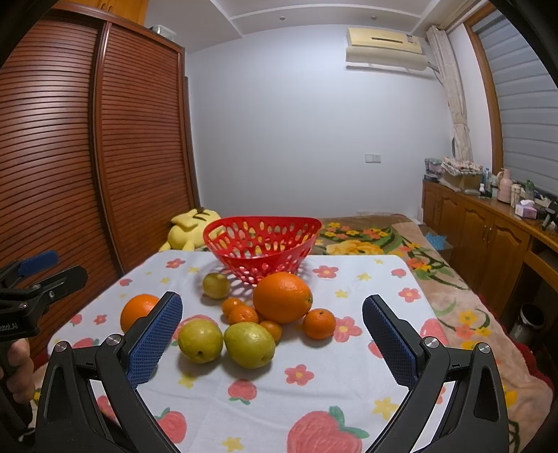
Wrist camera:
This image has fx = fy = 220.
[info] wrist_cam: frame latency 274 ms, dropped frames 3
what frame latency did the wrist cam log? the logged frame latency was 274 ms.
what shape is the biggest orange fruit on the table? it's round, a bit like a slightly squashed ball.
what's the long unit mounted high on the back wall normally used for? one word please cooling
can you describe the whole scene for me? it's a room with a table covered in a white cloth with a fruit and flower print, holding orange and green fruit and a red basket with holes in it. there's a tall brown slatted wardrobe on the left and a wooden cabinet with clutter on top by the window on the right. dark gripper parts show at the edges of the view.
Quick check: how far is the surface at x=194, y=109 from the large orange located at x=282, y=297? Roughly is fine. 8 feet
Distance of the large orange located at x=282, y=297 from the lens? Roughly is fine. 1 foot
